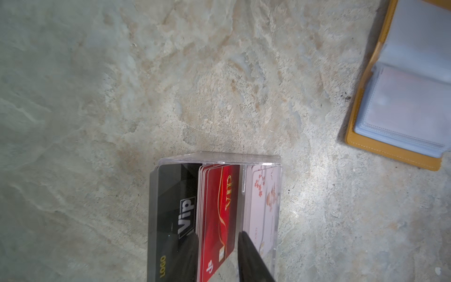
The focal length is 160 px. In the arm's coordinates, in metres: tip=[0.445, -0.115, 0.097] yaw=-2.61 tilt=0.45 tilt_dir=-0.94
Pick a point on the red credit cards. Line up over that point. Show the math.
Red credit cards: pixel (219, 214)
Spot straight below the gripper: (217, 216)
Gap right in the picture ≈ 0.002 m
Gap up in the picture ≈ 0.000 m
Picture right, in the arm's axes = (cos(yaw), sin(yaw)) = (cos(-2.61), sin(-2.61)) = (-0.862, -0.507)
Picture up, in the arm's axes = (-sin(yaw), cos(yaw)) = (0.507, -0.862)
Move = gap right × picture right + gap up × picture up = 0.002 × (-0.862, -0.507) + 0.000 × (0.507, -0.862) = (-0.002, -0.001) m
Target = tip + move = (0.445, -0.115) + (-0.002, -0.001) = (0.443, -0.116) m
Length of the move = √((-0.002)² + (-0.001)²) = 0.002 m
Lined up before the move (within 0.02 m)? 0.002 < 0.02, so yes
